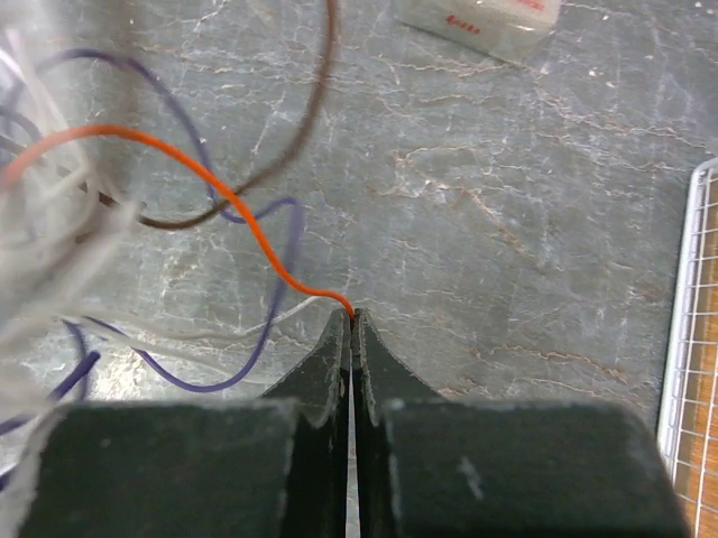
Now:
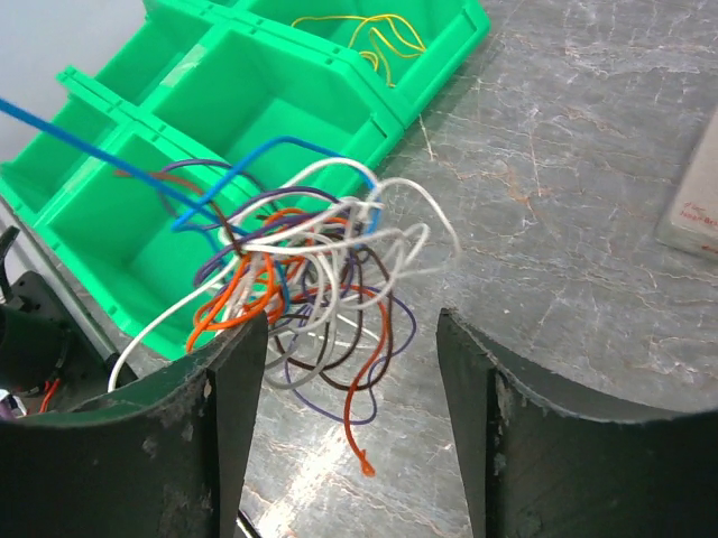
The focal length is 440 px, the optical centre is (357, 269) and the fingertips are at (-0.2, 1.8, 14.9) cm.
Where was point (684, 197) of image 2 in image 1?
out of view
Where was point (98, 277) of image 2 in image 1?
out of view
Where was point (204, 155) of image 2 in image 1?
out of view
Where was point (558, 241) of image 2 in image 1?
[268, 26]
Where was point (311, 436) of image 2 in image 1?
out of view
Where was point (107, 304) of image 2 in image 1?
out of view
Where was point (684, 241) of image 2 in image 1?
[427, 12]
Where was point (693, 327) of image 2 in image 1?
[442, 133]
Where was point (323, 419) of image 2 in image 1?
out of view
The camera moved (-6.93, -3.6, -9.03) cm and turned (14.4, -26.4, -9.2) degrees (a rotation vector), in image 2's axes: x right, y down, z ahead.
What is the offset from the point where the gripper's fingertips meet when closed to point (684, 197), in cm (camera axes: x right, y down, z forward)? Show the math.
Same point in image 1: out of view, so can't triangulate
Depth by eye ≈ 26.3 cm
Right of the camera ≈ 19.9 cm
Down from the camera ≈ -4.4 cm
Offset = (right, down, depth) − fingertips = (19.9, -4.4, 26.3) − (-0.2, 1.8, 14.9) = (20.1, -6.2, 11.4) cm
Between the fingers? no
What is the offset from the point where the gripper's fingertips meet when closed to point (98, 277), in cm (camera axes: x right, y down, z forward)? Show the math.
Same point in image 1: out of view, so can't triangulate
Depth by eye ≈ 30.7 cm
Right of the camera ≈ -18.3 cm
Down from the camera ≈ 0.5 cm
Offset = (right, down, depth) − fingertips = (-18.3, 0.5, 30.7) − (-0.2, 1.8, 14.9) = (-18.1, -1.3, 15.8) cm
Between the fingers? no
